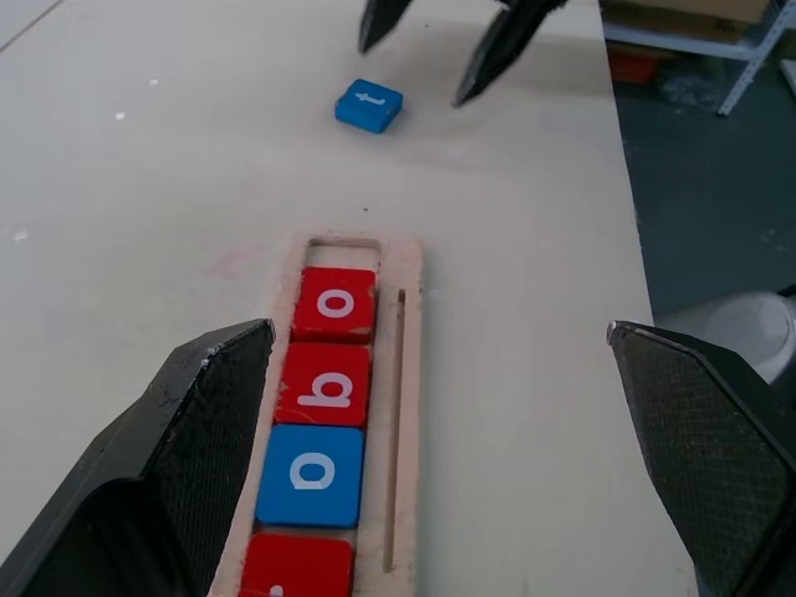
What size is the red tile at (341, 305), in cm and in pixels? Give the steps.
Actual size: about 3.0 cm
Edge pixels: (297, 303), (374, 307)
Apparent size = sqrt((374 - 297)^2 + (307 - 303)^2) = 77 px
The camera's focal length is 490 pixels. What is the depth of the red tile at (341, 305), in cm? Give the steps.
Distance = focal length * actual size / apparent size = 490 * 3.0 / 77 = 19.1 cm
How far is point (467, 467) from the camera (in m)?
0.168
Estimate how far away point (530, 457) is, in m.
0.171
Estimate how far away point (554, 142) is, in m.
0.278
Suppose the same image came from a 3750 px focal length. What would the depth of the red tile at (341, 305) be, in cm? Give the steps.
Distance = focal length * actual size / apparent size = 3750 * 3.0 / 77 = 146.1 cm
